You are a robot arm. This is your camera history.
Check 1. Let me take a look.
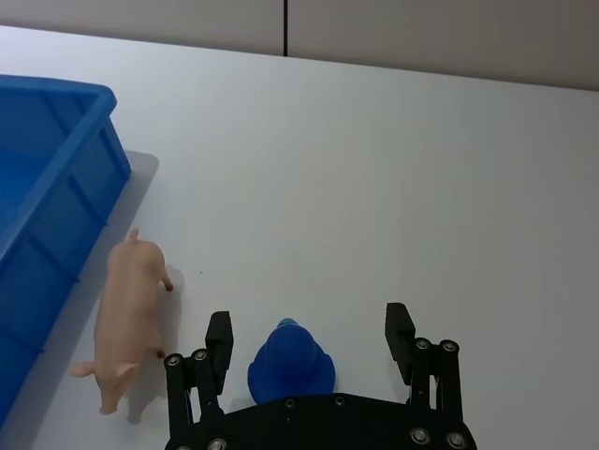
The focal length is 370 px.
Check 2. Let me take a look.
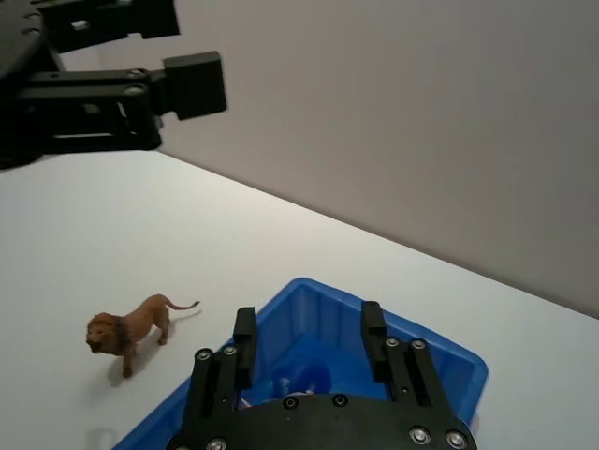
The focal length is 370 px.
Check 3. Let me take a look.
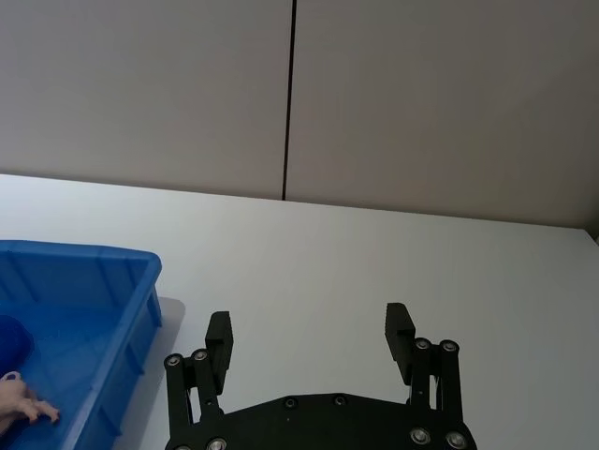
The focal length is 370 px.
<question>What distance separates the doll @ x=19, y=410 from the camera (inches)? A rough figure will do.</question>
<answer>10 inches</answer>
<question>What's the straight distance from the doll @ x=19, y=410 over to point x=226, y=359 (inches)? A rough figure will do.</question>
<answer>8 inches</answer>
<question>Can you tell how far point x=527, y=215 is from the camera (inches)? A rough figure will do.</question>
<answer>20 inches</answer>
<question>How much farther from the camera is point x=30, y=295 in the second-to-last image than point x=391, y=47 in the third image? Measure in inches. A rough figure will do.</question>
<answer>3 inches</answer>
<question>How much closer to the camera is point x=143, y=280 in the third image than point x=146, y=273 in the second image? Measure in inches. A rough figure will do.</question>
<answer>8 inches</answer>
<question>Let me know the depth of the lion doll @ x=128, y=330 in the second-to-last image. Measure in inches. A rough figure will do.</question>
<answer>13 inches</answer>
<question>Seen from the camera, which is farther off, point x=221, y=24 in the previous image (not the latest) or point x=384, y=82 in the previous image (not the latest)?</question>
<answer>Point x=221, y=24 in the previous image (not the latest)</answer>
